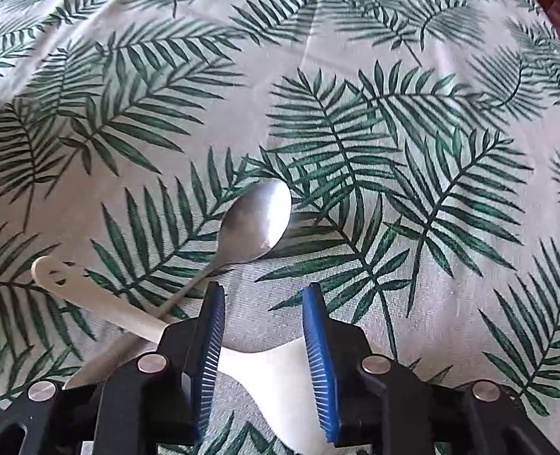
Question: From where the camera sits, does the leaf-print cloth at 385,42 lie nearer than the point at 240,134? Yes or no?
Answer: No

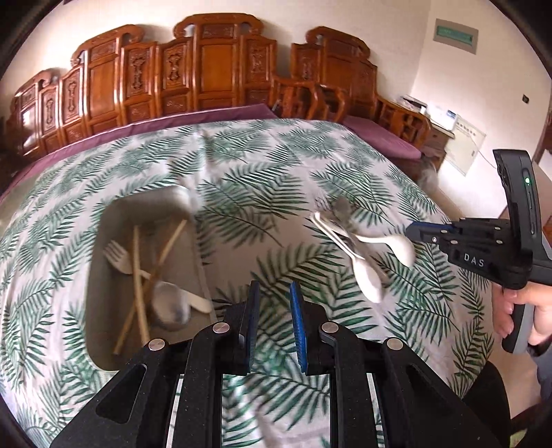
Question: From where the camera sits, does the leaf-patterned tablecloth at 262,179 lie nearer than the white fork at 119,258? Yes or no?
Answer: No

